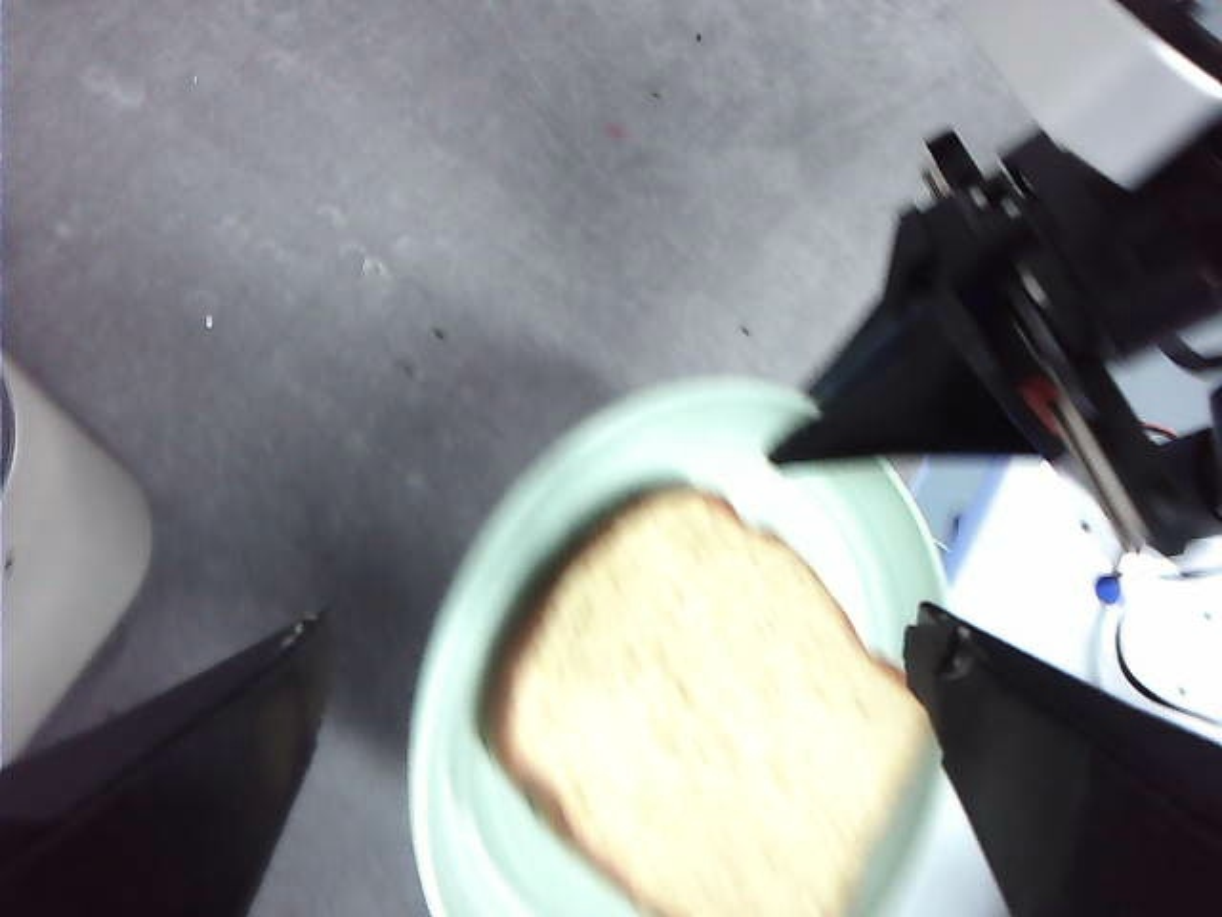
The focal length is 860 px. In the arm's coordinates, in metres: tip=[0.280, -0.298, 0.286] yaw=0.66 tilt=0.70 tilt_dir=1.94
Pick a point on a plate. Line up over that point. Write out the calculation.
Plate: at (459, 707)
Spot straight below the gripper: (542, 673)
Offset right in the picture ~ -0.020 m
Offset up in the picture ~ -0.008 m
Picture right, in the arm's axes = (cos(yaw), sin(yaw)) = (cos(0.66), sin(0.66)) = (0.790, 0.613)
Picture up, in the arm's axes = (-sin(yaw), cos(yaw)) = (-0.613, 0.790)
Move = offset right * picture right + offset up * picture up = -0.020 * (0.790, 0.613) + (-0.008) * (-0.613, 0.790) = (-0.011, -0.019) m
Goal = tip + move = (0.280, -0.298) + (-0.011, -0.019) = (0.269, -0.317) m
Distance to move = sqrt((-0.011)**2 + (-0.019)**2) = 0.022 m
Lined up already (within 0.02 m)? 0.022 >= 0.02, so no
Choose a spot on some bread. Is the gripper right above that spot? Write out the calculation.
Bread: at (709, 725)
Spot straight below the gripper: (542, 673)
Offset right in the picture ~ 0.043 m
Offset up in the picture ~ -0.012 m
Picture right, in the arm's axes = (cos(yaw), sin(yaw)) = (cos(0.66), sin(0.66)) = (0.790, 0.613)
Picture up, in the arm's axes = (-sin(yaw), cos(yaw)) = (-0.613, 0.790)
Move = offset right * picture right + offset up * picture up = 0.043 * (0.790, 0.613) + (-0.012) * (-0.613, 0.790) = (0.041, 0.017) m
Goal = tip + move = (0.280, -0.298) + (0.041, 0.017) = (0.321, -0.281) m
Distance to move = sqrt(0.041**2 + 0.017**2) = 0.044 m
Lined up (within 0.02 m)? 0.044 >= 0.02, so no
